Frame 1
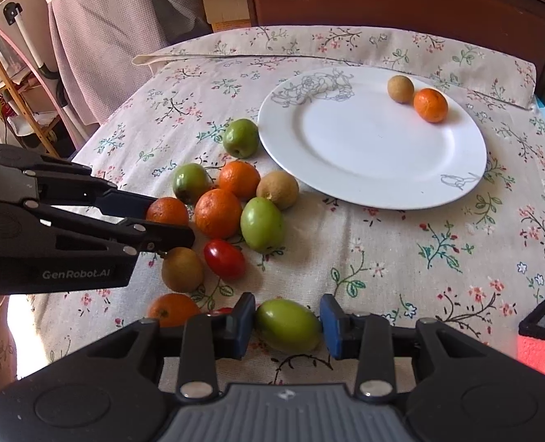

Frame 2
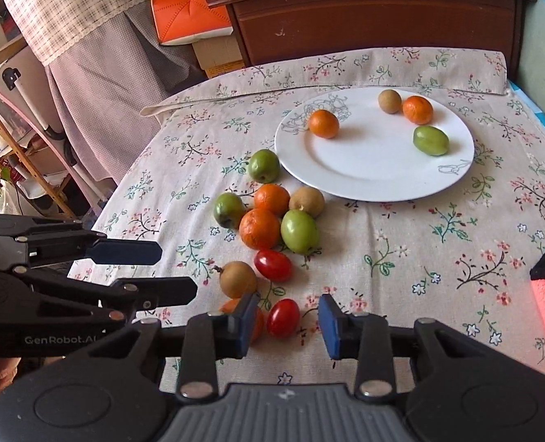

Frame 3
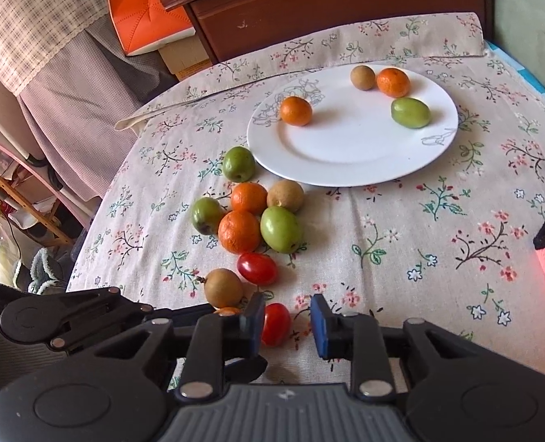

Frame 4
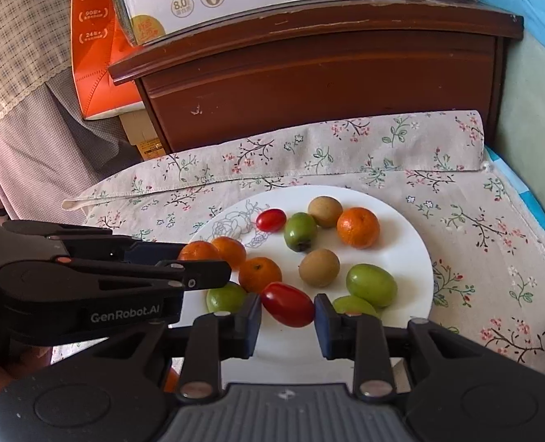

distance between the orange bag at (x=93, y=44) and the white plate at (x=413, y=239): 57 cm
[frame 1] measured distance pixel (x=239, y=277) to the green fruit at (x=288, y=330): 6 cm
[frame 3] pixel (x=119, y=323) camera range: 15 cm
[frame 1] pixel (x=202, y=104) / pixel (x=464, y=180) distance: 27 cm
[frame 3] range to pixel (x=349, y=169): 23 cm
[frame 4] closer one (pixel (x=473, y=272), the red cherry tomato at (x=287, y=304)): the red cherry tomato at (x=287, y=304)
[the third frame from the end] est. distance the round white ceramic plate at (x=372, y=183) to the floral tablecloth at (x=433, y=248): 8 cm
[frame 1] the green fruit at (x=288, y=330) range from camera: 13 cm
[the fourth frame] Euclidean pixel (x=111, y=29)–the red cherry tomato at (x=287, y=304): 55 cm
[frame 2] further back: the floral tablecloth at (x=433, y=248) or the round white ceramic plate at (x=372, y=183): the round white ceramic plate
